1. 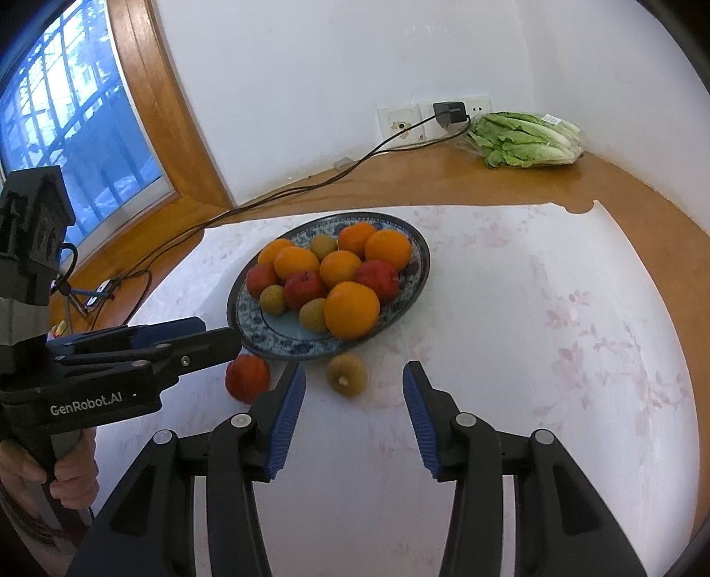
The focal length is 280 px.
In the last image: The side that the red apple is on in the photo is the left.
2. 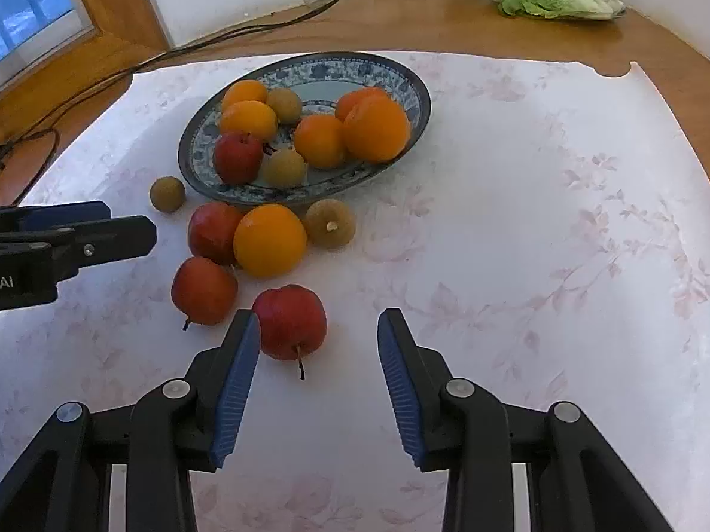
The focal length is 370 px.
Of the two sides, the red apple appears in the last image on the left.
